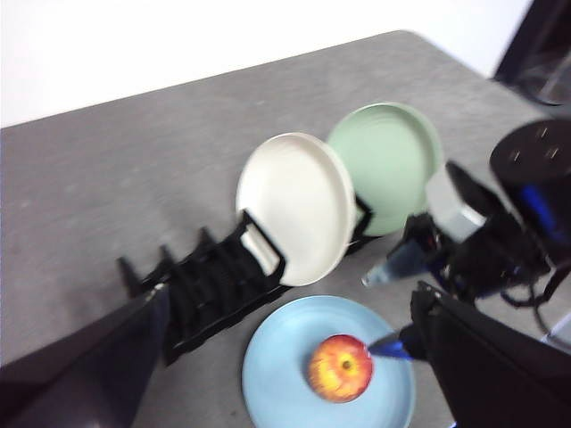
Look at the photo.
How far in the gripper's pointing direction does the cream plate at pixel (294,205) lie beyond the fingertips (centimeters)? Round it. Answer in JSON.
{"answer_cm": 42}

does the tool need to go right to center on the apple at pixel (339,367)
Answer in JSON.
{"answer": true}

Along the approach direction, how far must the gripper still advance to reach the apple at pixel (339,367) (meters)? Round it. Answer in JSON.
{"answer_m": 0.25}

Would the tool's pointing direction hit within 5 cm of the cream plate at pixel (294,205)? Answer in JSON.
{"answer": false}

